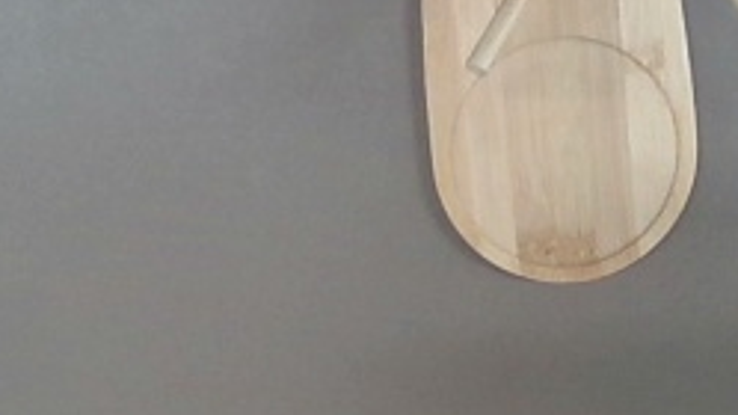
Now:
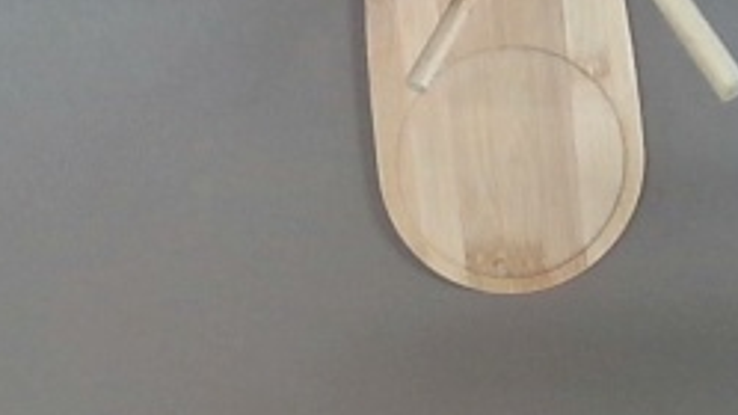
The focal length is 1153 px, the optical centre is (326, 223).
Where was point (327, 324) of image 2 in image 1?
[379, 311]
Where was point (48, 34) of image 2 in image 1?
[110, 21]
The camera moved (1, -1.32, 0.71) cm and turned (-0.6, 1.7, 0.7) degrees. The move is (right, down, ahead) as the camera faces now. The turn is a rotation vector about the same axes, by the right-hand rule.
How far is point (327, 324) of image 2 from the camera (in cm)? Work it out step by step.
Same point in image 1: (379, 311)
Lens distortion: small
Corrected for the turn = (379, 311) rotated by (0.6, -1.7, -0.7) degrees = (346, 298)
Disparity in y = 298 - 324 = -26 px
Pixels from centre = 298 - 223 = 75 px
Depth = (focal length * move down - pixels from centre * move ahead) / disparity = (1153 * (-1.32) - 75 * 0.71) / (-26) = (-1521.96 - 53.25) / (-26) = -1575.21 / (-26) = 60.6 cm
